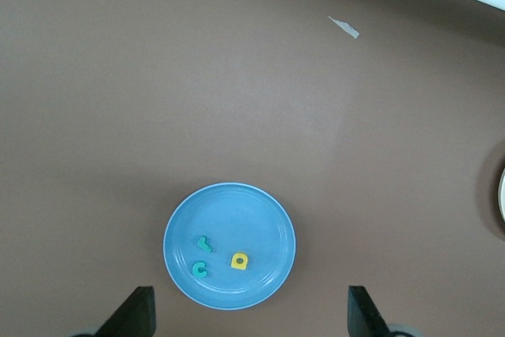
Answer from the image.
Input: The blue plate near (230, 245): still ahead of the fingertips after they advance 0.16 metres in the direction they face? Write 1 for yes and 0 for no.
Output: 1
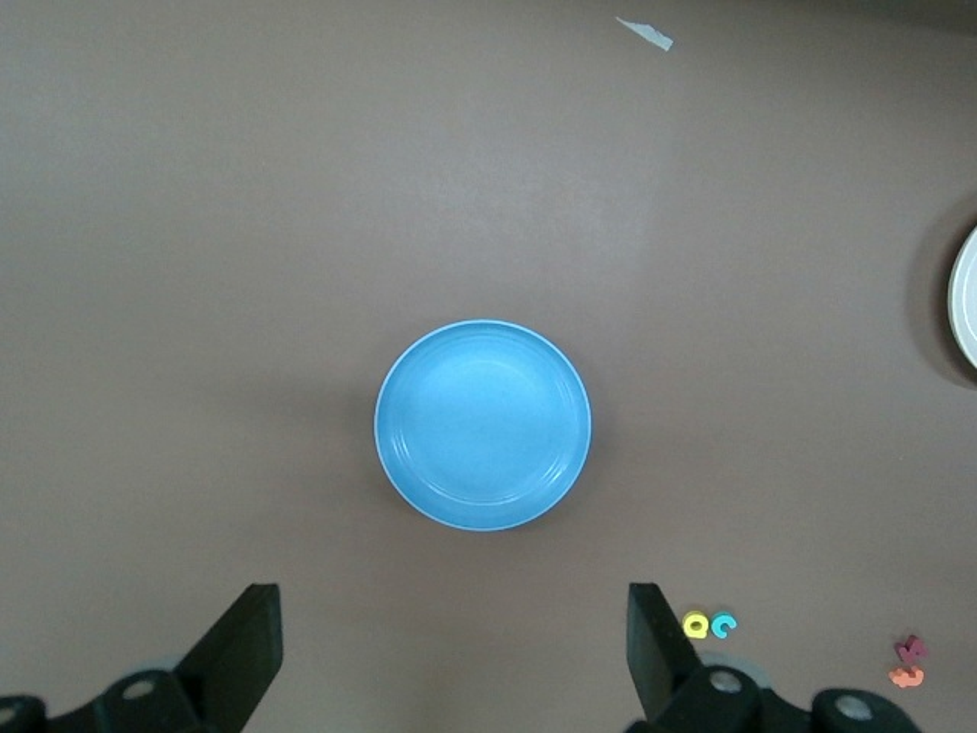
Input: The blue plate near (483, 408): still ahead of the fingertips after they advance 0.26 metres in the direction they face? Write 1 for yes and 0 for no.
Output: 1
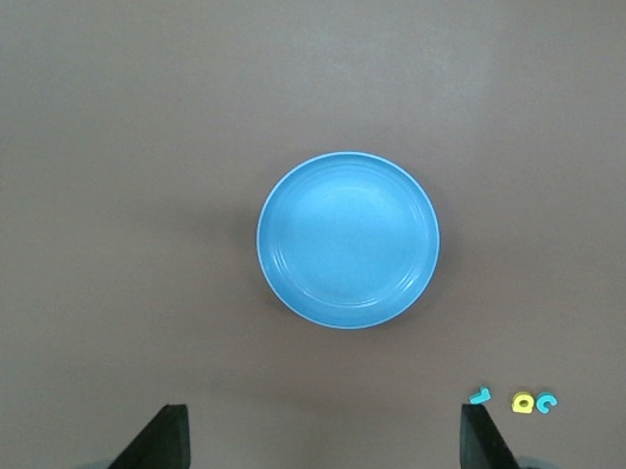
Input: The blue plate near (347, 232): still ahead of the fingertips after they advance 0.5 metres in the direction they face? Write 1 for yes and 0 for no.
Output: 0
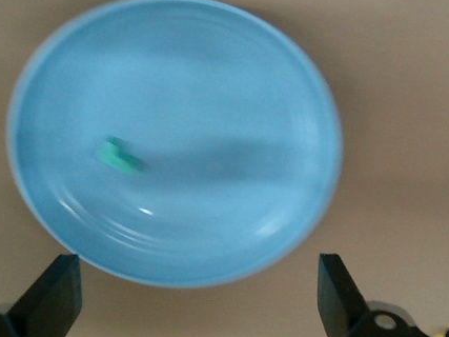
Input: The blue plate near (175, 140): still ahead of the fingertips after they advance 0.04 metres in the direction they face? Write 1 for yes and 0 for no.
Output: 1
